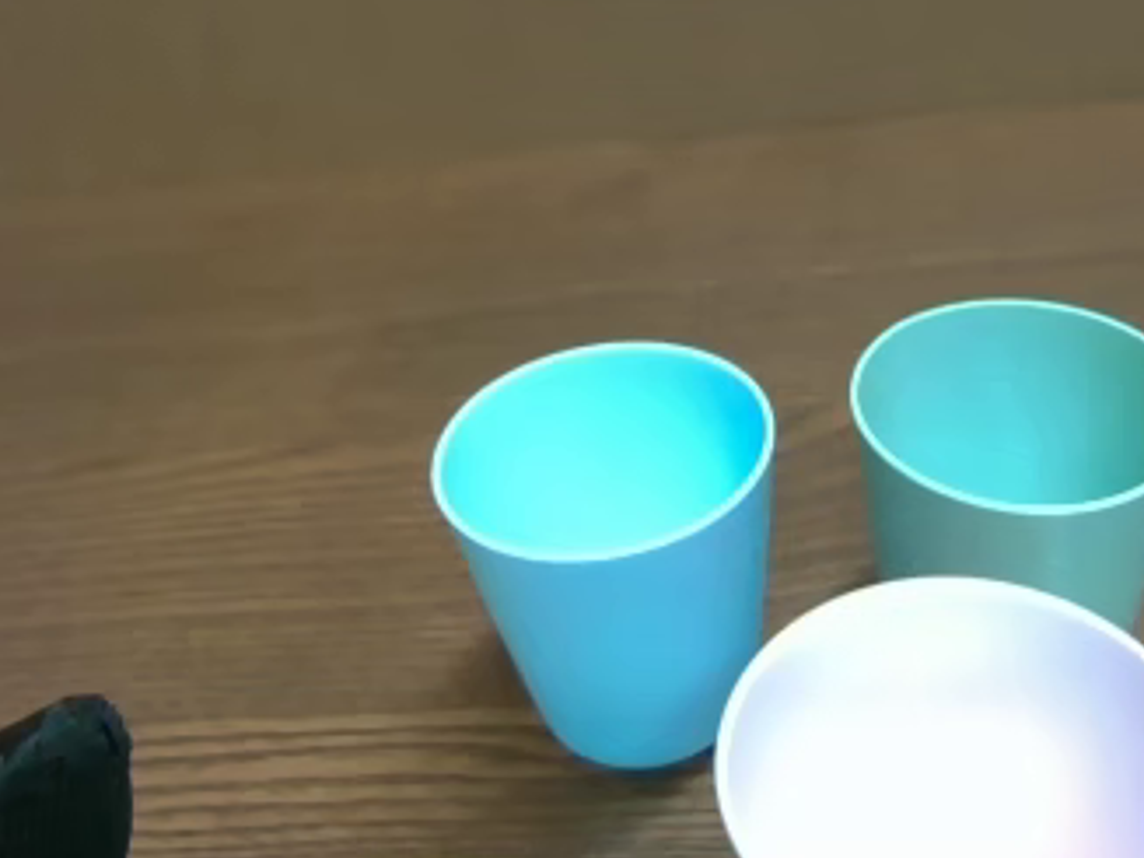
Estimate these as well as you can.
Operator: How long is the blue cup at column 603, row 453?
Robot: around 4.0 in
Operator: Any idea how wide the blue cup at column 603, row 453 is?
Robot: Roughly 2.6 in.
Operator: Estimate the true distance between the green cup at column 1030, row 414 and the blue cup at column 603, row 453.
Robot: ~4.3 in
